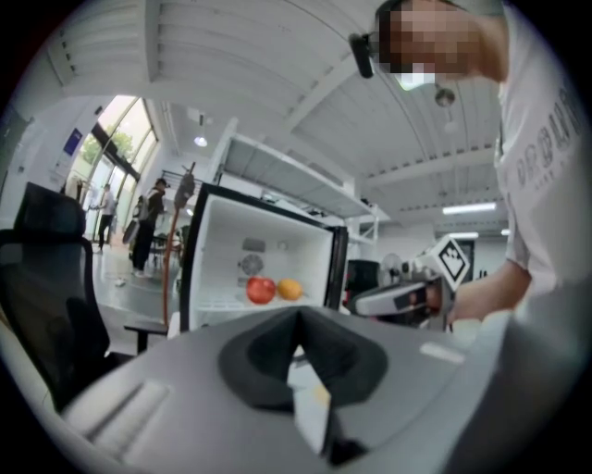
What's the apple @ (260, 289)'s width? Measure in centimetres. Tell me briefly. About 7.0 centimeters across.
